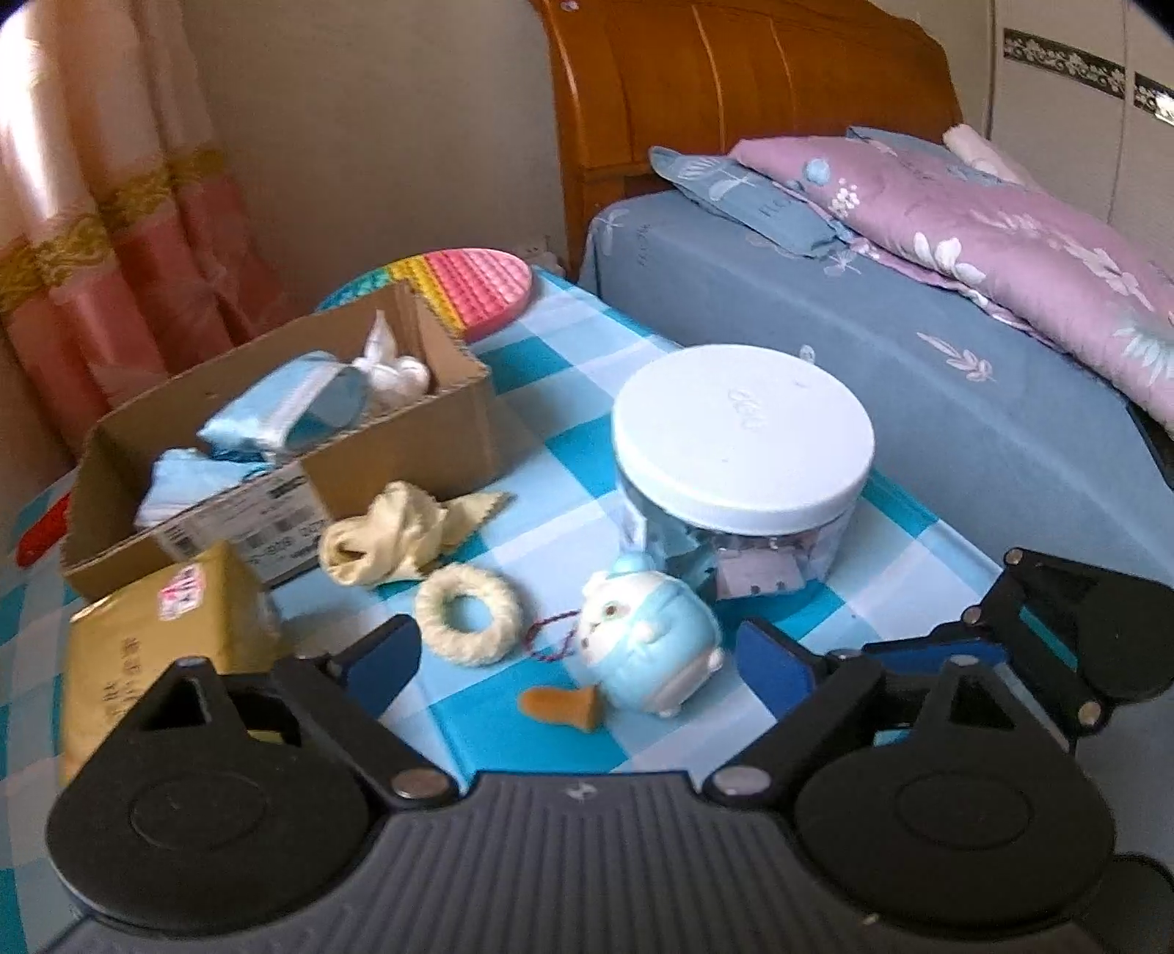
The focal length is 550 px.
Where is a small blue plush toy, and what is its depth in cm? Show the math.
Position in the image: (646, 634)
Edges: (599, 682), (688, 587)
Size in pixels = √((688 − 599)² + (682 − 587)²) = 130 px
Physical size ≈ 4.1 cm
Depth = focal length × physical size ÷ size in pixels = 550 × 4.1 ÷ 130 = 17.3 cm
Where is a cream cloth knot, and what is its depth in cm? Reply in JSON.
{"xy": [401, 534], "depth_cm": 21.4}
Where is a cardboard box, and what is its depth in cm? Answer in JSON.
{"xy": [438, 445], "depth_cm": 23.9}
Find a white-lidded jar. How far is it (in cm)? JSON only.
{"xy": [743, 452], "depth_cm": 17.6}
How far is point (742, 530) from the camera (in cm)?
16.4
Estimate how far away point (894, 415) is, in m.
0.57
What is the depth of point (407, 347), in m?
0.33
